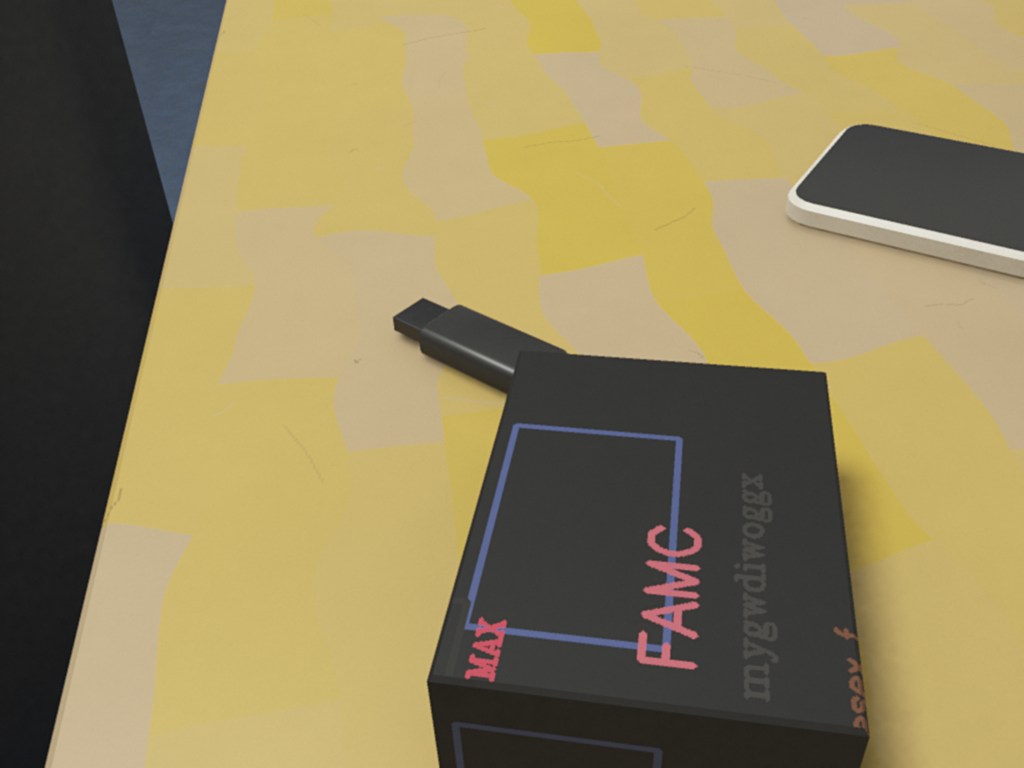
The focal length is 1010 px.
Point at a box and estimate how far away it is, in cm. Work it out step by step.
Position in the image: (654, 576)
Edge pixels: (461, 559), (848, 559)
Apparent size = 848 − 461 = 387 px
Actual size ≈ 6.5 cm
Distance = focal length × actual size ÷ apparent size = 1010 × 6.5 ÷ 387 = 17.0 cm
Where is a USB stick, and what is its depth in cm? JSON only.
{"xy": [468, 341], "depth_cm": 25.5}
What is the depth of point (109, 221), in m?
0.942
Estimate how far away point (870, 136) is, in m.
0.342
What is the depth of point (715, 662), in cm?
15.2
